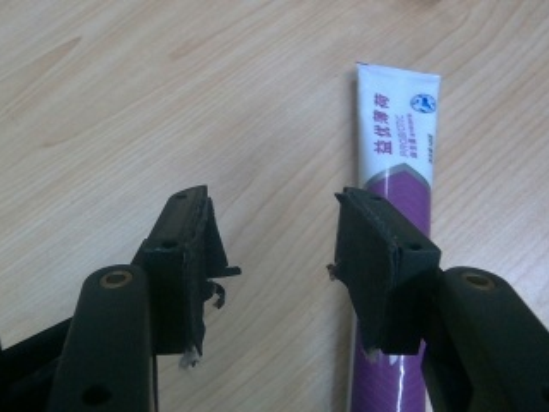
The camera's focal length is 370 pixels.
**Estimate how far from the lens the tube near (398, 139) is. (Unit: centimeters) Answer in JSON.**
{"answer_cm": 18.5}

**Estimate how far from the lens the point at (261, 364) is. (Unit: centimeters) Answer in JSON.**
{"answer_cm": 17.2}

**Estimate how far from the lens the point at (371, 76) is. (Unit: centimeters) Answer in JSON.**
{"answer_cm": 20.2}

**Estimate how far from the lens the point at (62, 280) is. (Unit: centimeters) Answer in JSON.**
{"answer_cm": 18.2}

